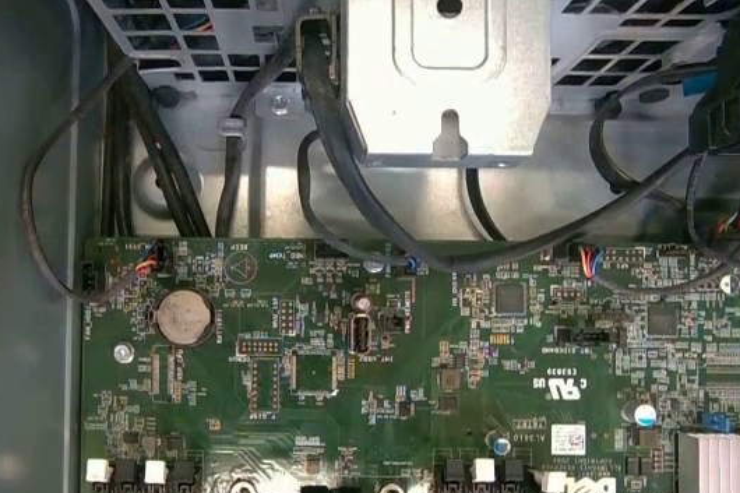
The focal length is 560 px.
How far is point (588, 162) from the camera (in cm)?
22.4
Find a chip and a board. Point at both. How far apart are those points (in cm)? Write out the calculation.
Chip: pixel (510, 302), depth ≈ 20.9 cm
Board: pixel (334, 372), depth ≈ 20.9 cm
Gap in the image plane ≈ 7.2 cm
Depth gap = 20.9 - 20.9 = 0.0 cm
Straight-line distance = √(gap in the image plane² + depth gap²) = √(7.2² + 0.0²) = 7.2 cm
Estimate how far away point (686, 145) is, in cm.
22.5
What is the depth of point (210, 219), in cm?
22.8
